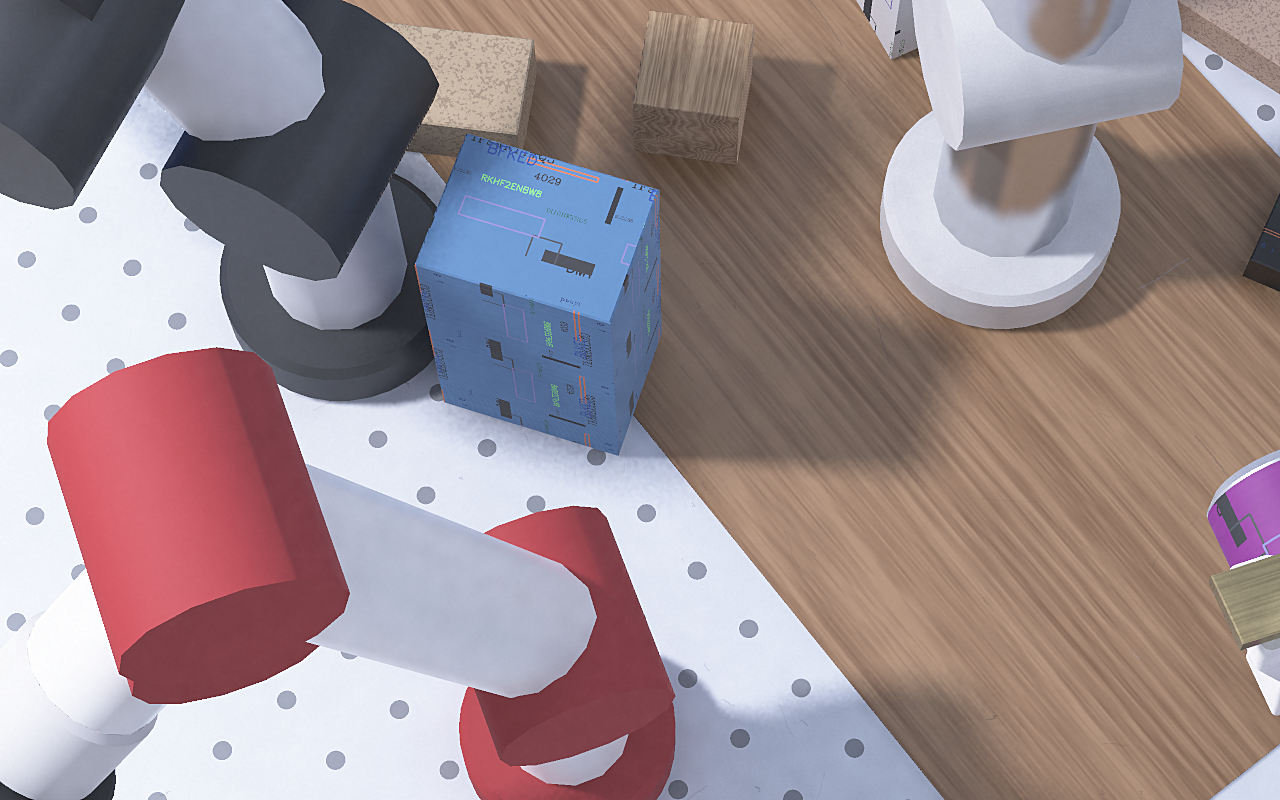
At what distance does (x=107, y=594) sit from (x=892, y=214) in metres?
0.58

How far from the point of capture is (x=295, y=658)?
3.397 ft

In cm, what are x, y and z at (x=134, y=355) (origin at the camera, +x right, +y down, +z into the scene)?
(-24.2, -2.1, 135.4)

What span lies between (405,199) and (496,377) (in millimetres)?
113

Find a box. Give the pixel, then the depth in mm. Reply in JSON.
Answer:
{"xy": [543, 292], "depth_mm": 1185}

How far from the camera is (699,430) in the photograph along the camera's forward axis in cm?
133.5

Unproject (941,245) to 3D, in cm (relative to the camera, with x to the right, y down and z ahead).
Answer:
(14.2, -7.3, 133.0)

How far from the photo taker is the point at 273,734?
1.29 meters

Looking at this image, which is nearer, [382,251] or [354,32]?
[354,32]

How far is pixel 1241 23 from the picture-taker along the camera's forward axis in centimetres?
138.2

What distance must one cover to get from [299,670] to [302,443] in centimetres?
11.1

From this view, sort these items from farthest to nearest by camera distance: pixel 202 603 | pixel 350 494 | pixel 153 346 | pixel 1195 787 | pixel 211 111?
pixel 153 346
pixel 1195 787
pixel 211 111
pixel 350 494
pixel 202 603

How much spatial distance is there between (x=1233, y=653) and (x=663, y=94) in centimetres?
37.2

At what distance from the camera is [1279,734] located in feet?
4.20

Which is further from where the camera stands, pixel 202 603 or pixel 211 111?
pixel 211 111

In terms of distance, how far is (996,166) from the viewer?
1244mm

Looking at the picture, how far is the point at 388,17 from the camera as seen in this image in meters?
1.42

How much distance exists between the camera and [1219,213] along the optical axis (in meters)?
1.37
